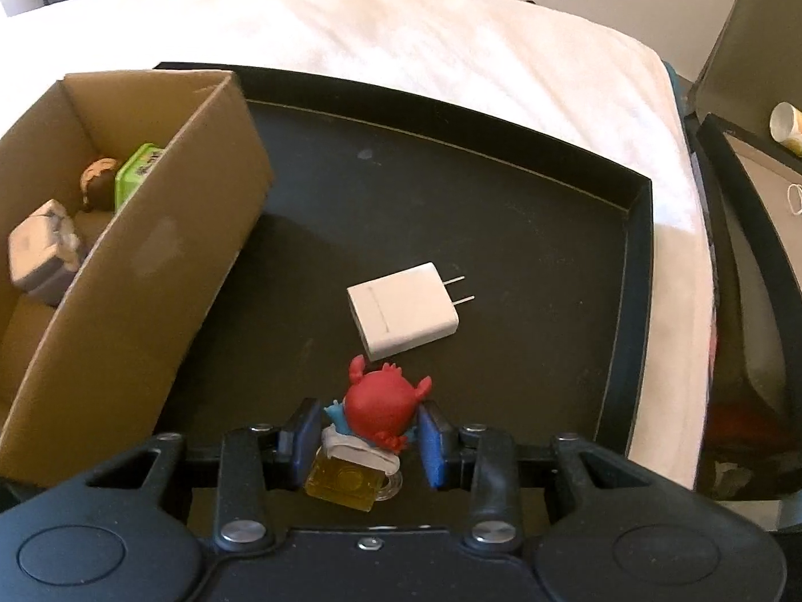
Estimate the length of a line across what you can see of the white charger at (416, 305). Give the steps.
Real span ~ 4.7 cm
Opposite edges: (357, 325), (449, 295)
Apparent span = sqrt((449 - 357)**2 + (325 - 295)**2) = 97 px
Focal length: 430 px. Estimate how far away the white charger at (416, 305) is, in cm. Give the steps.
Depth = focal length * real span / apparent span = 430 * 4.7 / 97 = 20.8 cm
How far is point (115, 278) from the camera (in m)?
0.134
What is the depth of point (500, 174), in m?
0.261
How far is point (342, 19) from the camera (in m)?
0.370
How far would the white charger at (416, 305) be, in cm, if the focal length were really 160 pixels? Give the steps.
Depth = focal length * real span / apparent span = 160 * 4.7 / 97 = 7.8 cm
